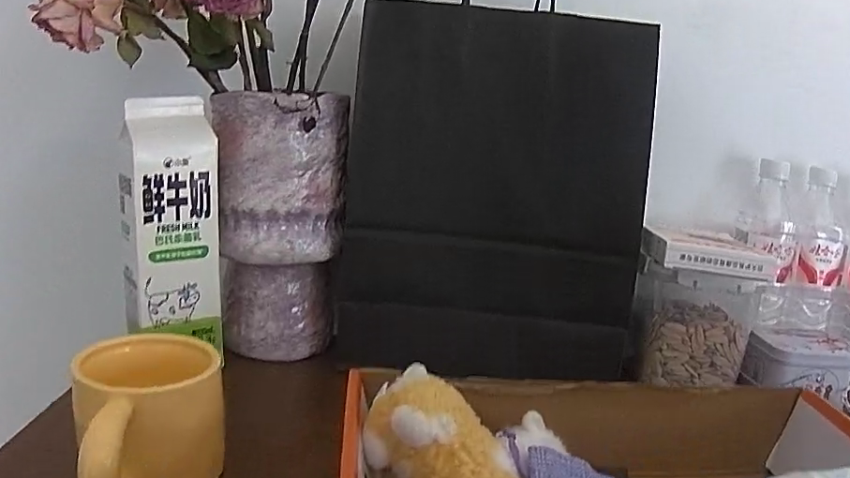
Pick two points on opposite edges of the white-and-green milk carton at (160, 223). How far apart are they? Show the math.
Actual span ≈ 8.2 cm
Edge pixels: (120, 225), (218, 222)
Span in pixels = √((218 - 120)² + (225 - 222)²) = 98 px
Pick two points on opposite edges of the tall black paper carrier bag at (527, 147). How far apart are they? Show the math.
Actual span ≈ 25.1 cm
Edge pixels: (351, 127), (648, 161)
Span in pixels = √((648 - 351)² + (161 - 127)²) = 299 px
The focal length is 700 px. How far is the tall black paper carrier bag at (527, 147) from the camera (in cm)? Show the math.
Distance from the camera = focal length × actual span / span in pixels = 700 × 25.1 / 299 = 58.8 cm
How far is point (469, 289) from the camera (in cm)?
59.9
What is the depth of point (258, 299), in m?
0.625
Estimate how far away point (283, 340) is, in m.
0.636
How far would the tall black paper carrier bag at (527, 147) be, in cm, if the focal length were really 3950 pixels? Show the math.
Distance from the camera = focal length × actual span / span in pixels = 3950 × 25.1 / 299 = 331.6 cm
